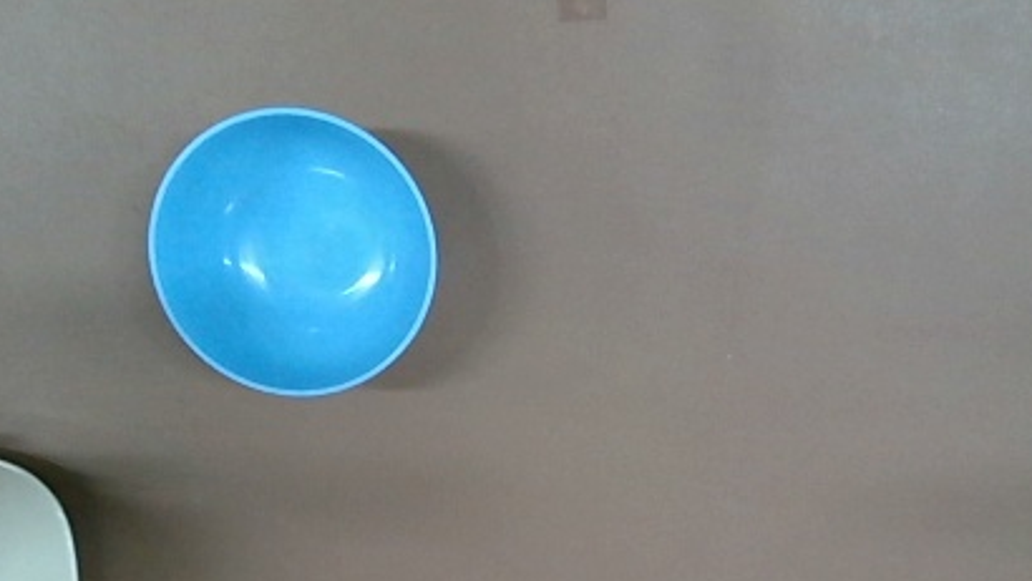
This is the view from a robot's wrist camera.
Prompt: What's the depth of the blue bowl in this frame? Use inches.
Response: Estimated at 19.4 inches.

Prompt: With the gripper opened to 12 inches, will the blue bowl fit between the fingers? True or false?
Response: True.

